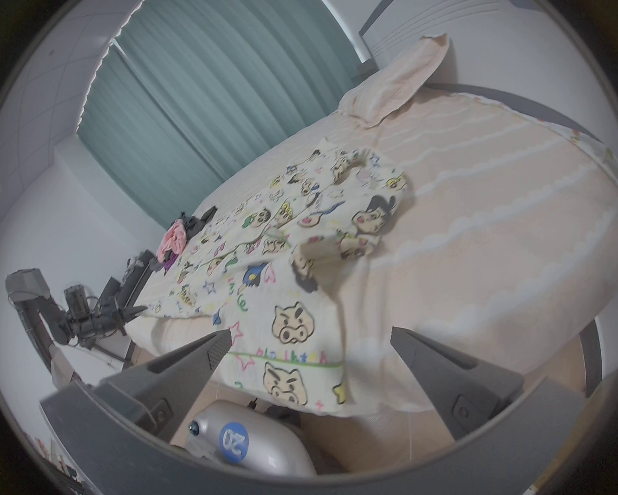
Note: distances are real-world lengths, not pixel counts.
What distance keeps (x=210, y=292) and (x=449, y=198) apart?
37.6 centimetres

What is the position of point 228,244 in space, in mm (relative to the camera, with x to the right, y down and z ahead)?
(-174, -7, 348)

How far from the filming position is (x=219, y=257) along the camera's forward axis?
33.8 cm

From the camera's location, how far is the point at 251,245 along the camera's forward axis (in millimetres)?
296

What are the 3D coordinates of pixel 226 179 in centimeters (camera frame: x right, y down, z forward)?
(-91.3, -75.9, 168.7)

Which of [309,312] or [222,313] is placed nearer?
[309,312]

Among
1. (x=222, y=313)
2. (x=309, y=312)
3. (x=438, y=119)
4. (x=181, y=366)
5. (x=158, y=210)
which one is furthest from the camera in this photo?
(x=158, y=210)

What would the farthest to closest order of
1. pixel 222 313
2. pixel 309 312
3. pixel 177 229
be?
pixel 177 229, pixel 222 313, pixel 309 312

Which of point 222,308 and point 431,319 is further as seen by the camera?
point 222,308

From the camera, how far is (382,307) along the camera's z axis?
0.420ft

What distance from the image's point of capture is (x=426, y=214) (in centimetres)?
15.8

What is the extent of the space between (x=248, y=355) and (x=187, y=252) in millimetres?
607

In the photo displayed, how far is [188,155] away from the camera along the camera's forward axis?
1.452m

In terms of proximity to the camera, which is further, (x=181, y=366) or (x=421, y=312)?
(x=421, y=312)

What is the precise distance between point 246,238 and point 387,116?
0.511m

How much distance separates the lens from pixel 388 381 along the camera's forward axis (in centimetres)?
9.6

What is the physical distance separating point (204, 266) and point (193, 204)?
6.738 ft

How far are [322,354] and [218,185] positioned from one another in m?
2.080

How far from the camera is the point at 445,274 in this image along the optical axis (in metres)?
0.115

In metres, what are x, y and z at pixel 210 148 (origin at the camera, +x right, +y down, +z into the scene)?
(-1.010, -1.019, 1.441)

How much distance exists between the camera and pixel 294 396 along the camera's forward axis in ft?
0.390

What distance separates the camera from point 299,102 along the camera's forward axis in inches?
47.33

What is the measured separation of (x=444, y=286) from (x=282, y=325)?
145 millimetres
